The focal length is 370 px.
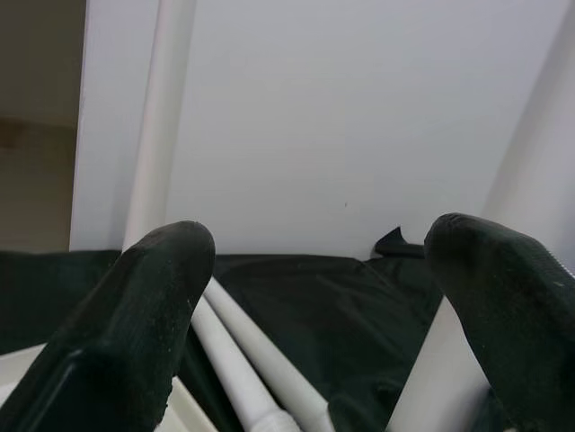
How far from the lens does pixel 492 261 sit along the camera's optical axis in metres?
0.07

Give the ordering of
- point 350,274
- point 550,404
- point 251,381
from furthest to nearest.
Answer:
point 350,274
point 251,381
point 550,404

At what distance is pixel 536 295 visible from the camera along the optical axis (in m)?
0.06

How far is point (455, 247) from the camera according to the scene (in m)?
0.09

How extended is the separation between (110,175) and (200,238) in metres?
0.49

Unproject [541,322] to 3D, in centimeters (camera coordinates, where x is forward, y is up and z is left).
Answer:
(6.3, -1.8, -4.2)

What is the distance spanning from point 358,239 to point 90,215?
1.808 ft

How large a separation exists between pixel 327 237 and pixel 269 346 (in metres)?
0.41

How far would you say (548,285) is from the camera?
6.4 cm

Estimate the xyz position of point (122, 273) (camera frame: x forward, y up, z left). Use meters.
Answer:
(0.066, -0.011, 0.031)

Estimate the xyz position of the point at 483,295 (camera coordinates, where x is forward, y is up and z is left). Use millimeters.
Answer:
(76, -17, -39)

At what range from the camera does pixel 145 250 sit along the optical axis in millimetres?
73

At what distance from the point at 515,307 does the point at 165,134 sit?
312mm

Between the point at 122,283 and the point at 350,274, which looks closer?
the point at 122,283

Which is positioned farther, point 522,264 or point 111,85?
point 111,85

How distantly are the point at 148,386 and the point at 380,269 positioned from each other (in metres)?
0.85

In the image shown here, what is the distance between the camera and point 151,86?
309 mm

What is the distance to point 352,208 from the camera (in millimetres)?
800

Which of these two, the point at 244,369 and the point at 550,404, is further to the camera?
the point at 244,369

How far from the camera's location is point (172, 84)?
0.31 metres

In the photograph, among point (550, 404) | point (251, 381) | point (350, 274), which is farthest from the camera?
point (350, 274)

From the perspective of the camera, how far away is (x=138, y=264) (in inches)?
2.69
